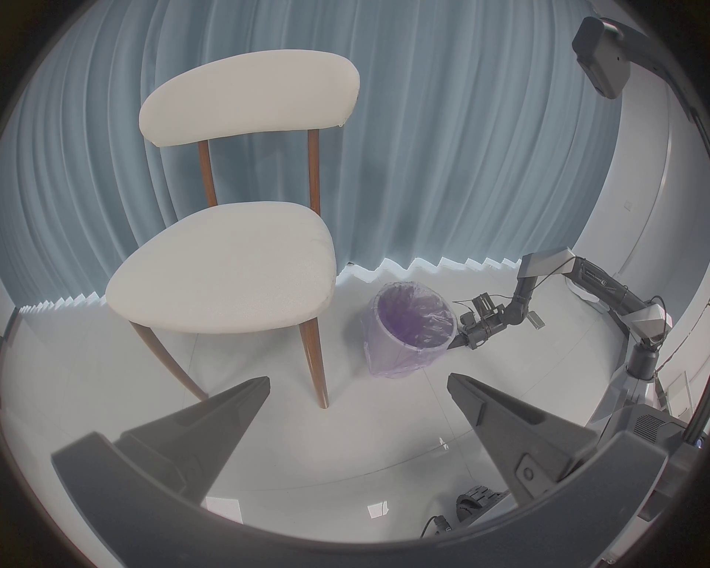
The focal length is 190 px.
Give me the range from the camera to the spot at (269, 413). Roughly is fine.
around 51 cm

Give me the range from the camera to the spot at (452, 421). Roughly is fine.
around 49 cm

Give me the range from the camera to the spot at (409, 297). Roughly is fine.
around 62 cm

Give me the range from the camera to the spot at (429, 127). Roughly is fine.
around 58 cm

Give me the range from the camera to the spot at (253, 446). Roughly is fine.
around 42 cm

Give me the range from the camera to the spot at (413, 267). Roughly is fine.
around 108 cm

